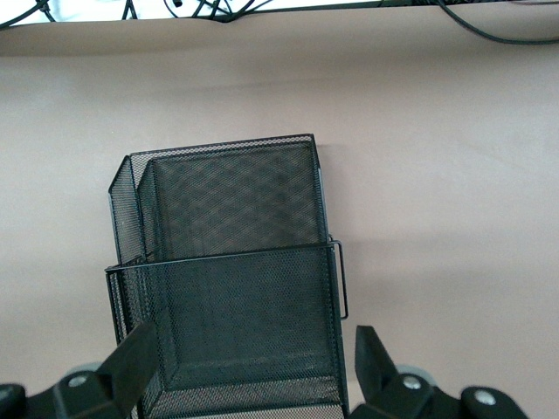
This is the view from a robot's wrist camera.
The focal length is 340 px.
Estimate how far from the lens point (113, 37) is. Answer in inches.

Approximately 19.7 inches.

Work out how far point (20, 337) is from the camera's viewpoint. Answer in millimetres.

Approximately 527 millimetres.

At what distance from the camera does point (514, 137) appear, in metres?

Approximately 0.498 metres.

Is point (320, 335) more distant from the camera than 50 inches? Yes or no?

No.

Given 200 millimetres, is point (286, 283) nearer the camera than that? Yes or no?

No.

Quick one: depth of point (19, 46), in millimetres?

Approximately 504 millimetres.

